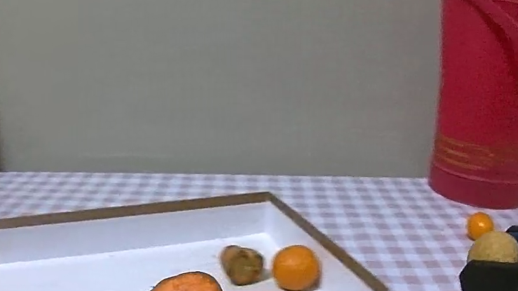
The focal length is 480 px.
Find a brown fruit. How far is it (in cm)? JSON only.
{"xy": [242, 264], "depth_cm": 38.2}
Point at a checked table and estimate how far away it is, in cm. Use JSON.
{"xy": [381, 206], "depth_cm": 55.1}
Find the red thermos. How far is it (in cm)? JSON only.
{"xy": [492, 91], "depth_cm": 48.7}
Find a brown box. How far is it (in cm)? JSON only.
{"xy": [355, 277], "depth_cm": 33.0}
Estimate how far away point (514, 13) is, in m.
0.442
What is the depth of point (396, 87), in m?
0.646
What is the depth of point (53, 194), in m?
0.628
